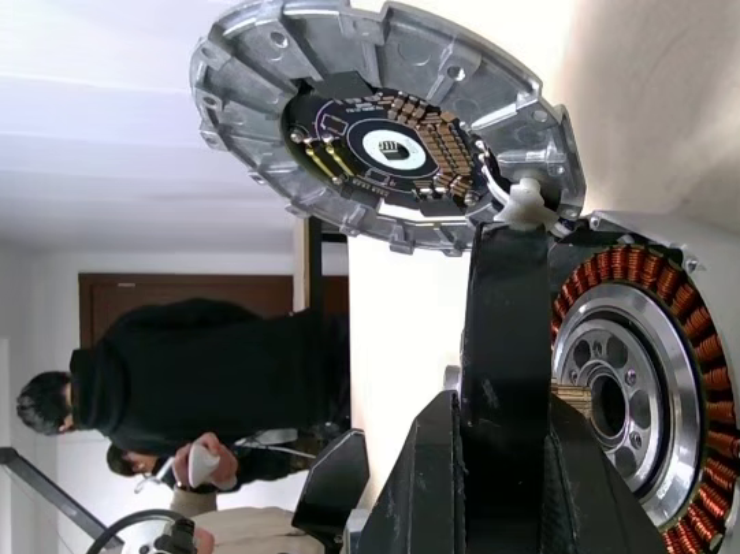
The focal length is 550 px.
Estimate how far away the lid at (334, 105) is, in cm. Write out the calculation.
Physical span: about 8.1 cm
Opposite edges: (193, 59), (584, 189)
Span in the image = sqrt((584 - 193)^2 + (189 - 59)^2) = 412 px
Depth = focal length * physical span / span in the image = 550 * 8.1 / 412 = 10.8 cm
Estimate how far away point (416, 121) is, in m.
0.112
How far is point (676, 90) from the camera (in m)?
0.138
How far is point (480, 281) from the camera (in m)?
0.087
